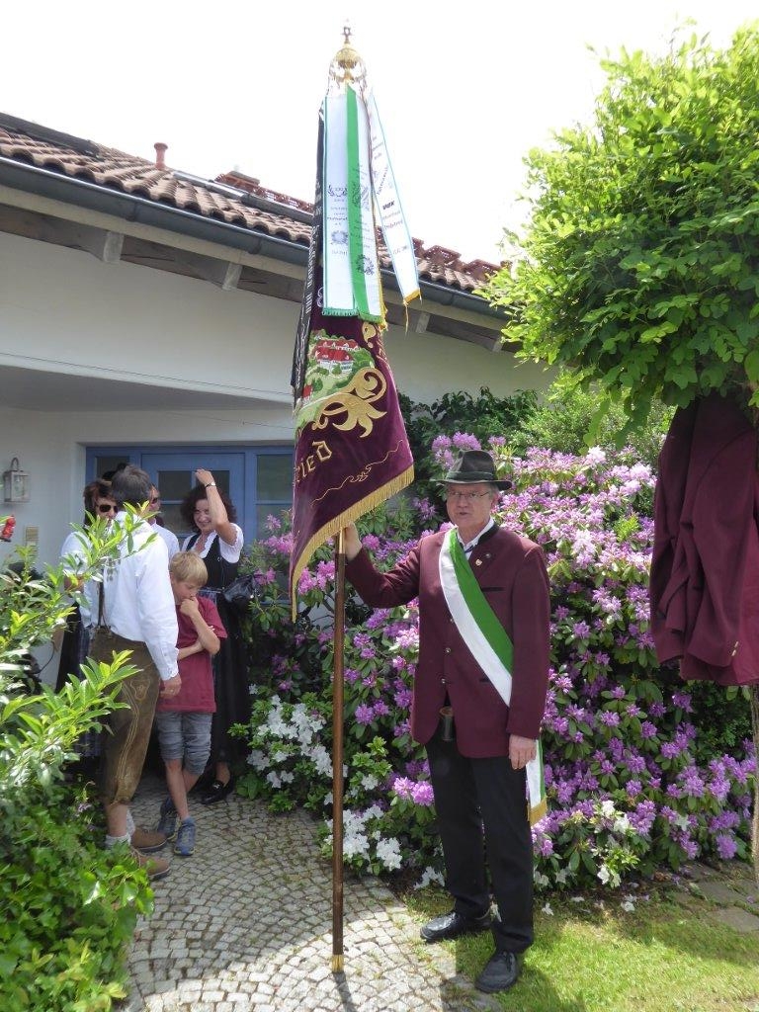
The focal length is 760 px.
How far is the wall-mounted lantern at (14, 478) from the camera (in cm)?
598.8
